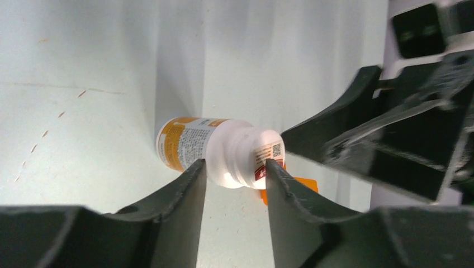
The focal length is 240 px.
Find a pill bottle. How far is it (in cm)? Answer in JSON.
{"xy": [234, 144], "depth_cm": 15.1}
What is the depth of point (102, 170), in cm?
18.1
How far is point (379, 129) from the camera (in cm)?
14.9
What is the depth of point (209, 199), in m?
0.26
